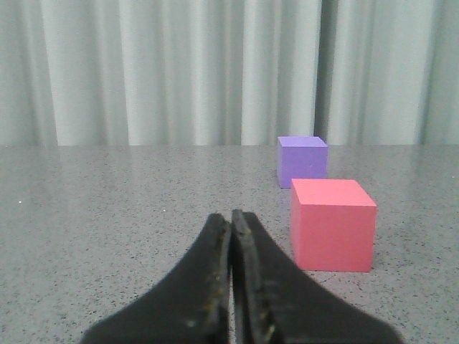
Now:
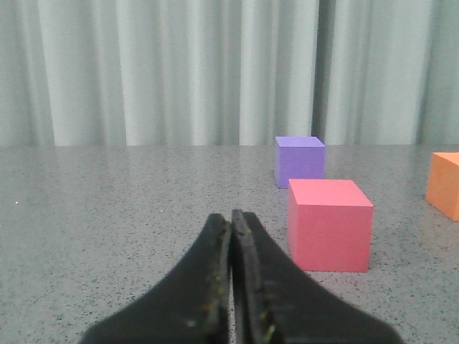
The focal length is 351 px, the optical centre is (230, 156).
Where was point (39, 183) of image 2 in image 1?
[42, 182]
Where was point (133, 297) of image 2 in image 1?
[136, 296]
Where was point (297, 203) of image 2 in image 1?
[300, 202]
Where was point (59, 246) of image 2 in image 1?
[62, 246]
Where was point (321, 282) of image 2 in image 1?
[324, 282]
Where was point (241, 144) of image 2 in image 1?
[243, 144]
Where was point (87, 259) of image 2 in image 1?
[91, 258]
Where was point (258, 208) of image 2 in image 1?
[261, 207]
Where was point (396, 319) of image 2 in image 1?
[399, 319]
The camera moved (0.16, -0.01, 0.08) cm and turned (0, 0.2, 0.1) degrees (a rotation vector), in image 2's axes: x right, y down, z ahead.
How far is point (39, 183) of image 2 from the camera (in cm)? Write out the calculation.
Match in image 1: (42, 182)
Lens distortion: small
With the camera's turn undone = (42, 182) rotated by (0, -0.2, -0.1) degrees = (40, 182)
Parallax in x = 40 − 39 = 1 px, too small to triangulate
Depth by eye ≈ 51.0 cm
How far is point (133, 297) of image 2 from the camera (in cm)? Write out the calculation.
Match in image 1: (136, 296)
Lens distortion: small
With the camera's turn undone = (136, 296) rotated by (0, -0.2, -0.1) degrees = (135, 296)
Parallax in x = 135 − 133 = 2 px, too small to triangulate
Depth by eye ≈ 26.4 cm
